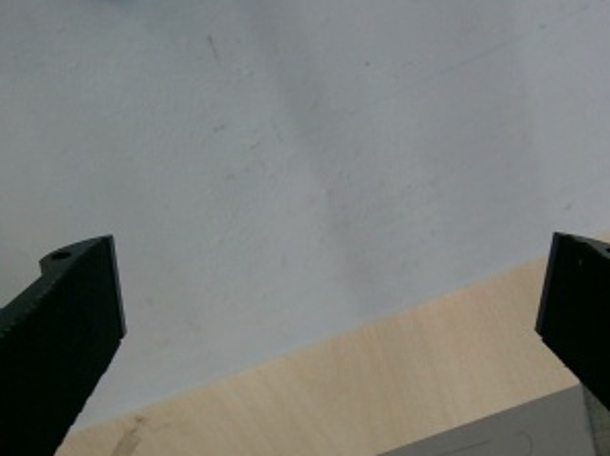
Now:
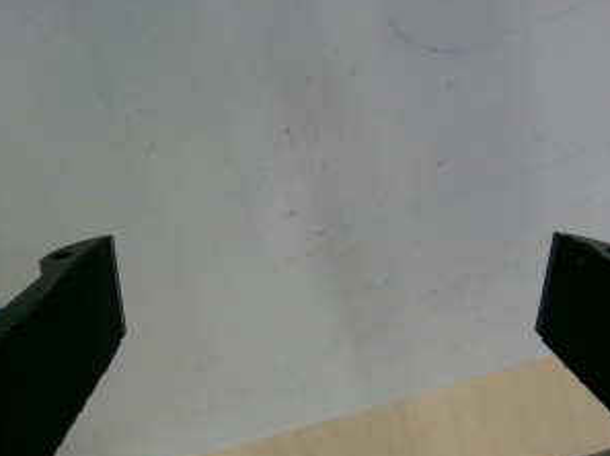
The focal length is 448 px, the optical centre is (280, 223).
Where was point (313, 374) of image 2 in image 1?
[266, 302]
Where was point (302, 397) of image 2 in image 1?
[258, 328]
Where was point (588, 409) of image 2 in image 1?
hidden
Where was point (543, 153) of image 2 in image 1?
[474, 44]
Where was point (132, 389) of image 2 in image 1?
hidden
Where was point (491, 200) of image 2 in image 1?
[427, 99]
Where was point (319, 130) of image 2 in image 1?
[240, 36]
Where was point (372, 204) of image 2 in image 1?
[304, 111]
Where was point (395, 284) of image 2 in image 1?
[338, 197]
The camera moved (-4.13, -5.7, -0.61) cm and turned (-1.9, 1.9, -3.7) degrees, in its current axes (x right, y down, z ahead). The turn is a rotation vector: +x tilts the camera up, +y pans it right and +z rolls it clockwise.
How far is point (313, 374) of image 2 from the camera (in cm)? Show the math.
Same point in image 1: (266, 302)
Lens distortion: small
With the camera's turn undone = (266, 302) rotated by (1.9, -1.9, 3.7) degrees = (247, 285)
Disparity in y = 285 - 374 = -89 px
Pixels from centre = 285 - 223 = 62 px
Depth = (focal length * move down - pixels from centre * move ahead) / disparity = (448 * (-5.7) - 62 * (-0.61)) / (-89) = (-2553.6 - (-37.82)) / (-89) = -2515.78 / (-89) = 28.3 cm
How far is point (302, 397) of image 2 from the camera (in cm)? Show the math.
Same point in image 1: (258, 328)
Lens distortion: small
With the camera's turn undone = (258, 328) rotated by (1.9, -1.9, 3.7) degrees = (237, 311)
Disparity in y = 311 - 397 = -86 px
Pixels from centre = 311 - 223 = 88 px
Depth = (focal length * move down - pixels from centre * move ahead) / disparity = (448 * (-5.7) - 88 * (-0.61)) / (-86) = (-2553.6 - (-53.68)) / (-86) = -2499.92 / (-86) = 29.1 cm
